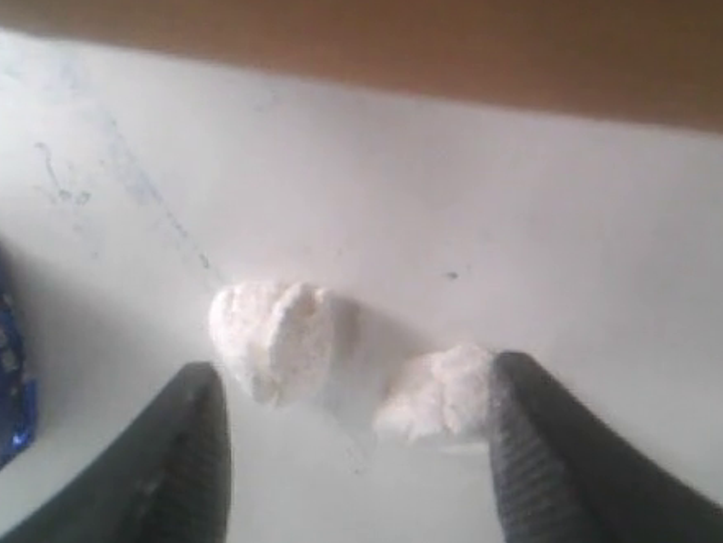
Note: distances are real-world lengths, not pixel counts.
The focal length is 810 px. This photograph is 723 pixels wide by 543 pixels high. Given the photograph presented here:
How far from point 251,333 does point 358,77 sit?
0.047 meters

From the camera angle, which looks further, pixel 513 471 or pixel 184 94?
pixel 184 94

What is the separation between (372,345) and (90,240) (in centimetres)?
5.3

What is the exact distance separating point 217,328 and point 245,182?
0.025 metres

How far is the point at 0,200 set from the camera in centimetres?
14.0

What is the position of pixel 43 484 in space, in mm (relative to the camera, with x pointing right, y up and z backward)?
(-58, -39, -151)

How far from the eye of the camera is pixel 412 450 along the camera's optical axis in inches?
5.69

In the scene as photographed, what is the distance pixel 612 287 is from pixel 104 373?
0.293 ft

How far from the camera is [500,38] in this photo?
0.424ft

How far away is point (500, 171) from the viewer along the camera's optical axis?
0.133 metres

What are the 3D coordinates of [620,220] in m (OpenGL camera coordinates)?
(0.042, 0.008, -0.134)

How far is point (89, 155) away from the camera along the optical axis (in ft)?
0.451

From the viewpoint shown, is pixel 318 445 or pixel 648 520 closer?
pixel 648 520

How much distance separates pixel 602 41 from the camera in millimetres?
128

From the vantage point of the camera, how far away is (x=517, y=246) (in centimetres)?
13.6

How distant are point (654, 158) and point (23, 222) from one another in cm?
10.8

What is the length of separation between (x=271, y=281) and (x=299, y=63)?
0.123 ft

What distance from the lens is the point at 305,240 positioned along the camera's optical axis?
0.453ft

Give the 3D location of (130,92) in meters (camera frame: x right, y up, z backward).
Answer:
(-0.039, 0.030, -0.135)

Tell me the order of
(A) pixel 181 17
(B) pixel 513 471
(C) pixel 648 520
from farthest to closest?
(A) pixel 181 17 → (B) pixel 513 471 → (C) pixel 648 520

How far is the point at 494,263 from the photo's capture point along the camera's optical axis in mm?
137

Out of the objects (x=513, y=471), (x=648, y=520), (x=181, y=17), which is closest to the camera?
(x=648, y=520)

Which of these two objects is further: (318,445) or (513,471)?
(318,445)
